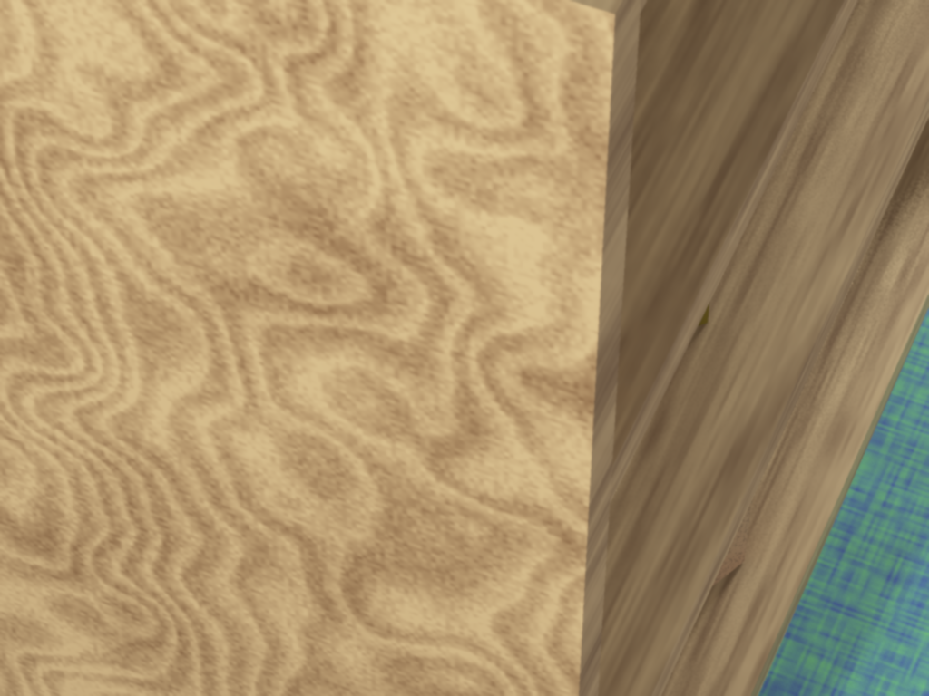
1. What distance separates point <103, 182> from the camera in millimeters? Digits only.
752
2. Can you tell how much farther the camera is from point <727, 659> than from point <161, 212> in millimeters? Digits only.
398
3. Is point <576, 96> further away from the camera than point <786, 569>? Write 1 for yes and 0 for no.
0
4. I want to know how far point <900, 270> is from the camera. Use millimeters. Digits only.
1260
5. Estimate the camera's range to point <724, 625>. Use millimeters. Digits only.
1159
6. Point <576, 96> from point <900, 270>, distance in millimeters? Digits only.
614
